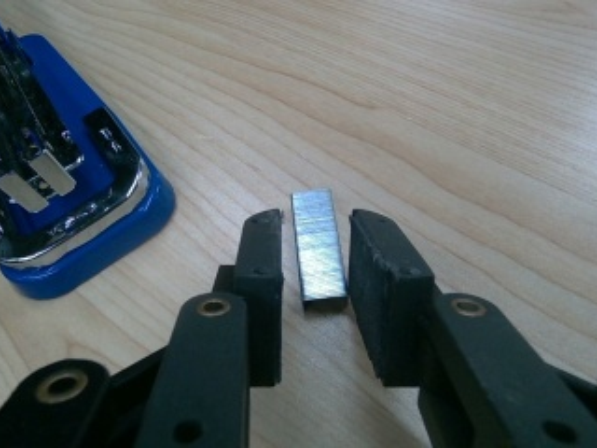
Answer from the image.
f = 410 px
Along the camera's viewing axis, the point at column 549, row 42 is 163 mm out.
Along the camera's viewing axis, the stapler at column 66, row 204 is 125 mm out.
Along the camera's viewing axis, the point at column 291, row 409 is 102 mm out.
